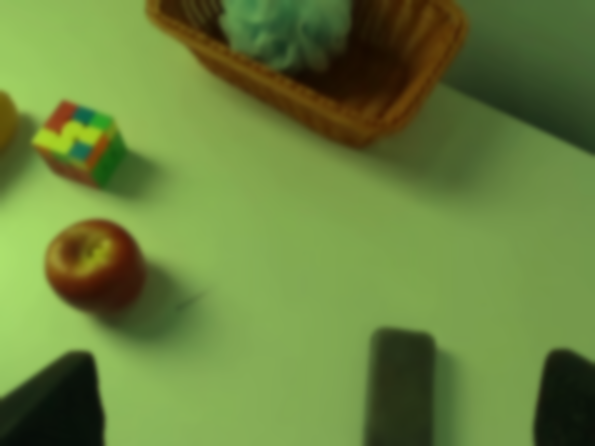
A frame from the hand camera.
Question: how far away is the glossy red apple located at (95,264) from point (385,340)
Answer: 0.242 metres

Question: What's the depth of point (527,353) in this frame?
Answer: 0.494 metres

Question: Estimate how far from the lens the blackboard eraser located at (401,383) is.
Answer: 0.450 metres

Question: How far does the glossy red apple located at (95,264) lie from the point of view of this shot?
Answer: 0.445 metres

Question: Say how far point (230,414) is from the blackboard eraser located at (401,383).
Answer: 0.141 metres

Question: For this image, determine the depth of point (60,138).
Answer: 0.514 metres

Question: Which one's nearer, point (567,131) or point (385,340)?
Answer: point (385,340)

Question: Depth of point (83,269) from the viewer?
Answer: 0.441 metres

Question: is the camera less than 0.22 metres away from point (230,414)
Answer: no

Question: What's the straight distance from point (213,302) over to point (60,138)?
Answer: 0.203 metres

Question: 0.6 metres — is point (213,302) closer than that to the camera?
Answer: yes

